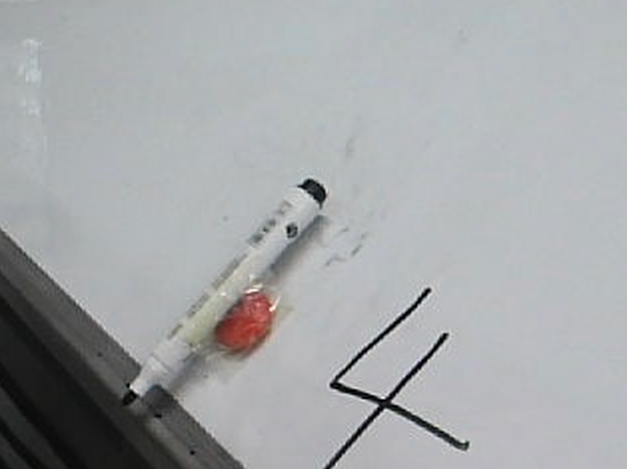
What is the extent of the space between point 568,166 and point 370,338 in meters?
0.103

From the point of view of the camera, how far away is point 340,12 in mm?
535

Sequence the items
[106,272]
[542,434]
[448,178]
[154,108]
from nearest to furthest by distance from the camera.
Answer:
[542,434], [448,178], [106,272], [154,108]

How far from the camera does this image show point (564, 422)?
1.093ft

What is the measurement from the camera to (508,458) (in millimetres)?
335

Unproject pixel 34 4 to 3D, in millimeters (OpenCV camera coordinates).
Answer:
(-213, -174, 752)

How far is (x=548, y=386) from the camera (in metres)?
0.344

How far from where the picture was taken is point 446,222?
0.412m

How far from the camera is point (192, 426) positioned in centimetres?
41.9

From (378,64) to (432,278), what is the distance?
140mm

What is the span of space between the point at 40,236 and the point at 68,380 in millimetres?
107

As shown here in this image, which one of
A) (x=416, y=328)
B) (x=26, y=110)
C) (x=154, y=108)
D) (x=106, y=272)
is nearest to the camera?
(x=416, y=328)

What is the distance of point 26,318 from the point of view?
54.4 centimetres

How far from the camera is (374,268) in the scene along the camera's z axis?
41.8cm

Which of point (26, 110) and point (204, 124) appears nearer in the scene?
point (204, 124)

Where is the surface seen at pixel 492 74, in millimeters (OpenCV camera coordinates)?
(79, -70, 446)

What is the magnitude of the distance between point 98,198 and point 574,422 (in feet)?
1.081

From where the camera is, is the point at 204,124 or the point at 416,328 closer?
the point at 416,328

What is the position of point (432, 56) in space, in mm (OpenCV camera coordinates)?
(56, -84, 475)

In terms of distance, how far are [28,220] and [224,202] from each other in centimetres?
16.1

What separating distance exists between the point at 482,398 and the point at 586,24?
0.572ft

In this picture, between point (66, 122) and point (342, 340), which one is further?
point (66, 122)

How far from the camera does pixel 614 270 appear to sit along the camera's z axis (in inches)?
14.06
